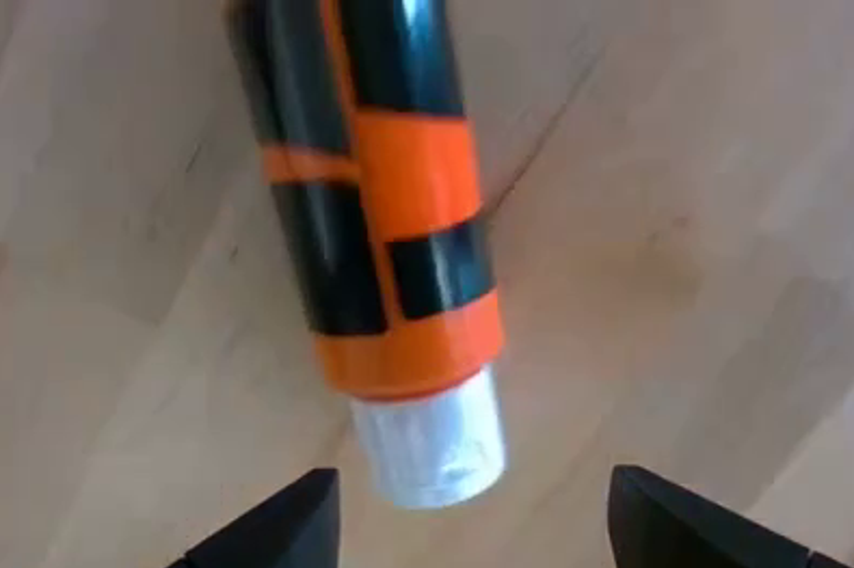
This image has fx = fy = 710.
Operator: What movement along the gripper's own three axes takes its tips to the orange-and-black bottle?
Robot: Left by 18 millimetres, up by 43 millimetres, forward by 11 millimetres.
